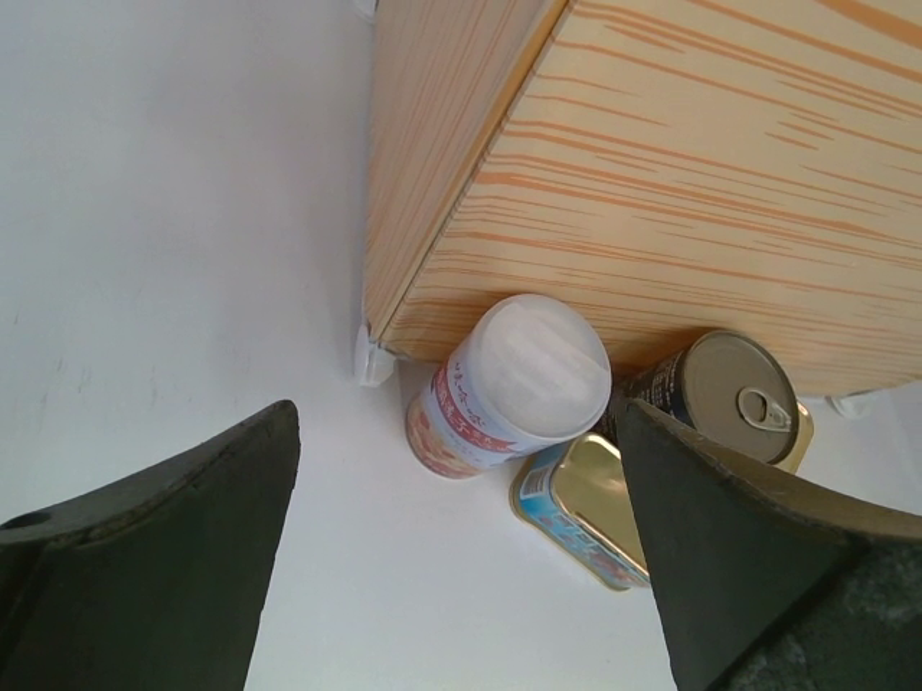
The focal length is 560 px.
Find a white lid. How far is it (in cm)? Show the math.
Position in the image: (539, 359)
Edges: (488, 312), (595, 420)
Span in pixels = sqrt((595 - 488)^2 + (420 - 312)^2) = 152 px
True span ≈ 6.5 cm
Distance = focal length * true span / span in pixels = 560 * 6.5 / 152 = 23.9 cm
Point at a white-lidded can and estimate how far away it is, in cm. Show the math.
Position in the image: (523, 387)
Edges: (456, 350), (562, 441)
Span in pixels = sqrt((562 - 456)^2 + (441 - 350)^2) = 140 px
True span ≈ 6.0 cm
Distance = focal length * true span / span in pixels = 560 * 6.0 / 140 = 24.0 cm
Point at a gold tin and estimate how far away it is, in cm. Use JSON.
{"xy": [568, 490], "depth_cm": 30.3}
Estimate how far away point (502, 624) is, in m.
0.312
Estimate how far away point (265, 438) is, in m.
0.123
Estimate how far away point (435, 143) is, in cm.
21.9
